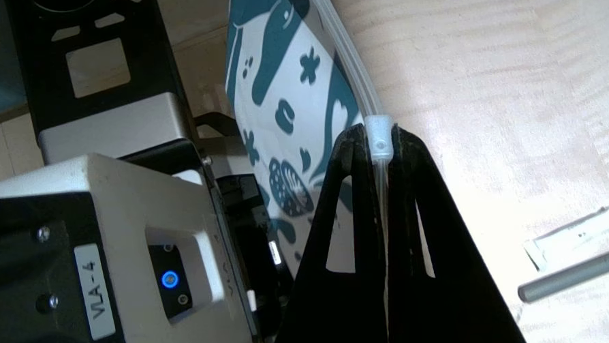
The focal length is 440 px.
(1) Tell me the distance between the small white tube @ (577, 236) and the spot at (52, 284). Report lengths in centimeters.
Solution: approximately 28.6 cm
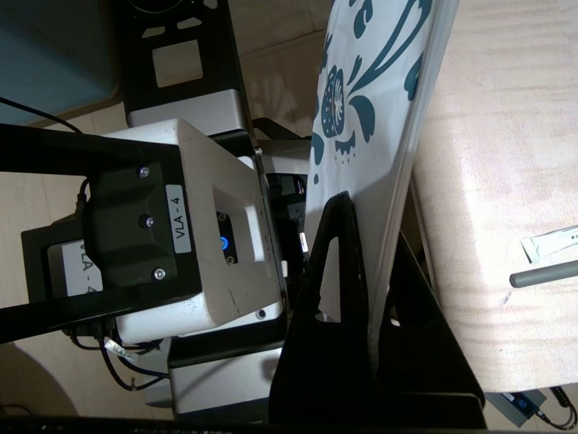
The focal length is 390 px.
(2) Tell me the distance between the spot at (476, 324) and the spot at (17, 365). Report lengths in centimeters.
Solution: approximately 142.2 cm
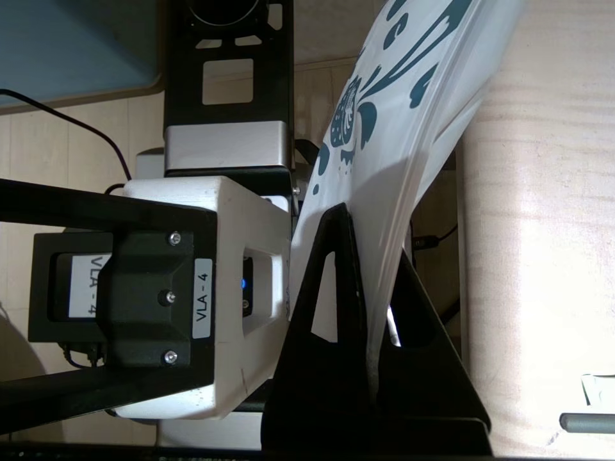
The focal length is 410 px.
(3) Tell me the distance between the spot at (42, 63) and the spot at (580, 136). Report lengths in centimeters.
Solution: approximately 123.0 cm
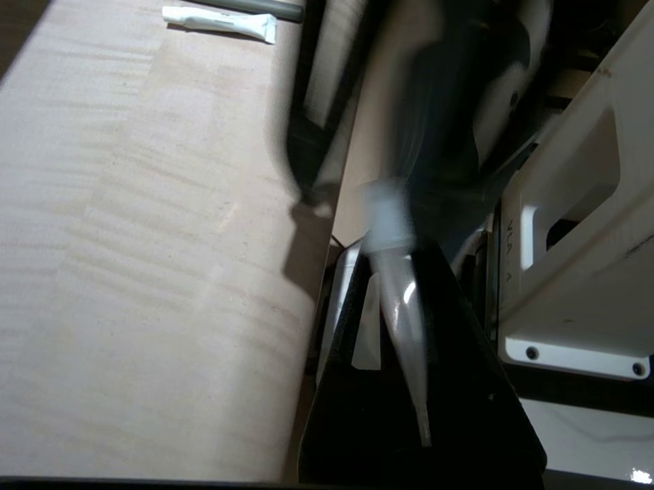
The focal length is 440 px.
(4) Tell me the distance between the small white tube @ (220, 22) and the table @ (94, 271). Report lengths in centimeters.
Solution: approximately 18.1 cm
